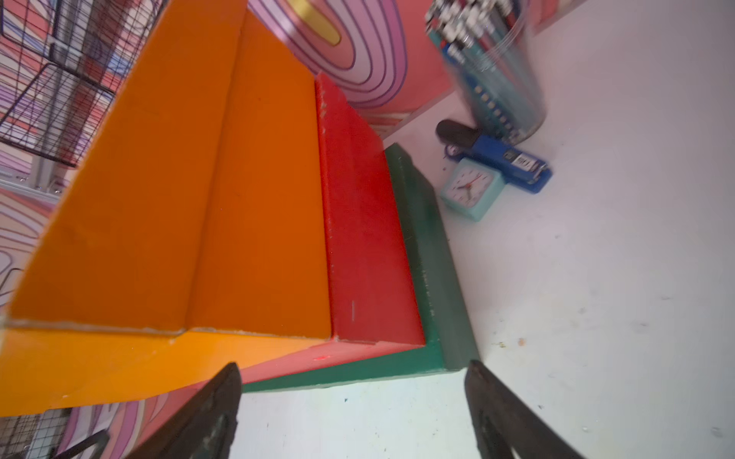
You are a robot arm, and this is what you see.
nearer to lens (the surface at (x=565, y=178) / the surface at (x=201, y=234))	the surface at (x=201, y=234)
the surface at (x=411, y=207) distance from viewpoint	0.303 meters
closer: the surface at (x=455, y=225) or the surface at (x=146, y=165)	the surface at (x=146, y=165)
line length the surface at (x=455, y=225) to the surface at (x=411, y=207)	0.110 meters
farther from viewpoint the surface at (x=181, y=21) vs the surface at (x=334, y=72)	the surface at (x=334, y=72)
